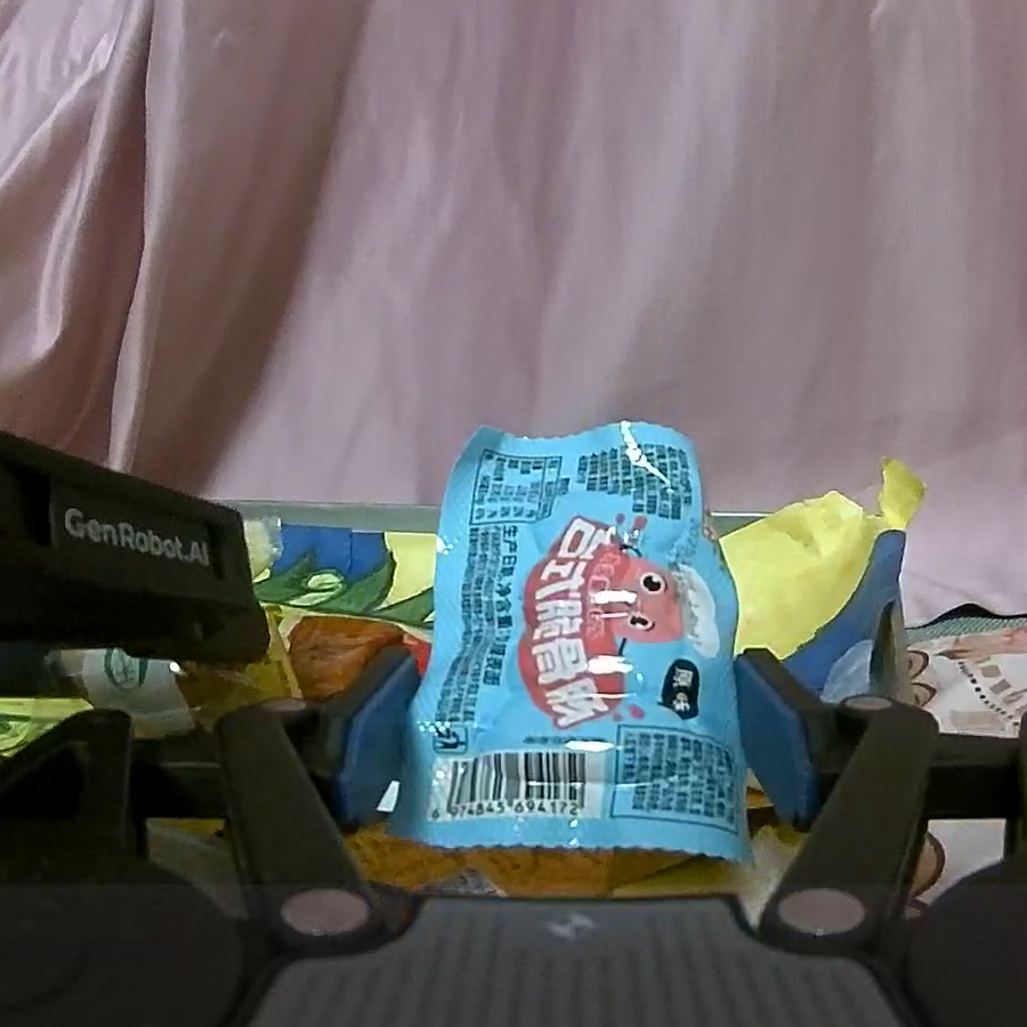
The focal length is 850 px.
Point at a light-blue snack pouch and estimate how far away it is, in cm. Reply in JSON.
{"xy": [573, 713], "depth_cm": 12.3}
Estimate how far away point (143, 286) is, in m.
0.387
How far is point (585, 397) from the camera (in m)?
0.438
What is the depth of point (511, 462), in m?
0.156
